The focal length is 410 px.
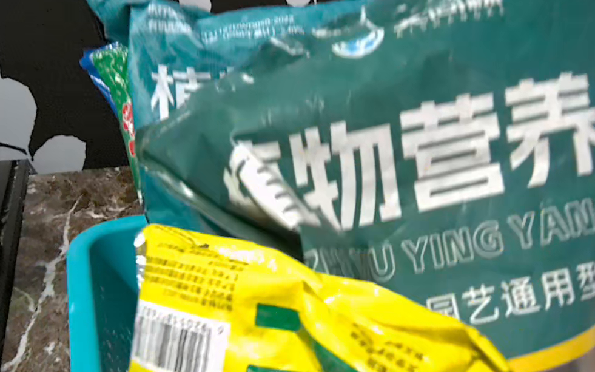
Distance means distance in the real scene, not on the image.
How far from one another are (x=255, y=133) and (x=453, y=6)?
0.243ft

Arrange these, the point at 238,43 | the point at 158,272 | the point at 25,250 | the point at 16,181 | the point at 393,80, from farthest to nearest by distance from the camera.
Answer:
1. the point at 16,181
2. the point at 25,250
3. the point at 238,43
4. the point at 393,80
5. the point at 158,272

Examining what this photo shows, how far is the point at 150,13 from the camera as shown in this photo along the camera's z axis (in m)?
0.226

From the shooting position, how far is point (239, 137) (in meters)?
0.132

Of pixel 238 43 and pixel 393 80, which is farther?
pixel 238 43

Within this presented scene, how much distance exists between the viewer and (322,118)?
0.131 meters

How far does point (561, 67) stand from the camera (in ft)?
0.416

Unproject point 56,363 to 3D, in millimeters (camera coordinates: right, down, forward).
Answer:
(-194, 137, 345)

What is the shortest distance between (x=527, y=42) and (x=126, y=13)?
0.198 meters

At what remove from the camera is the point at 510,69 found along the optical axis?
0.128 meters

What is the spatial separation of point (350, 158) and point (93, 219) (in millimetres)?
485

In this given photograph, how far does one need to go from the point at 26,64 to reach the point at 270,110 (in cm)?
59.9

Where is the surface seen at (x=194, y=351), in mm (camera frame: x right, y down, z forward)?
(-25, 39, 102)

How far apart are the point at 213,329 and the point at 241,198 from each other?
41 millimetres

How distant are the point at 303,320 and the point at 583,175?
103 millimetres

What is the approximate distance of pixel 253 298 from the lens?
0.099 m

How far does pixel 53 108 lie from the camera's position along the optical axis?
64.0 centimetres

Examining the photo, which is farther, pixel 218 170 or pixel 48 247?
pixel 48 247

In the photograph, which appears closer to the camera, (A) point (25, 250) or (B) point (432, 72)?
(B) point (432, 72)

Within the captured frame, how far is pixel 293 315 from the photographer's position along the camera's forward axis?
0.316 feet

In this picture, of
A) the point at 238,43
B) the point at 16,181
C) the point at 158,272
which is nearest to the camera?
the point at 158,272

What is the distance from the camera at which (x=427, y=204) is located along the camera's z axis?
5.01 inches

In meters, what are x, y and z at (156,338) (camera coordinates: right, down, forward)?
(-0.035, 0.037, 0.106)
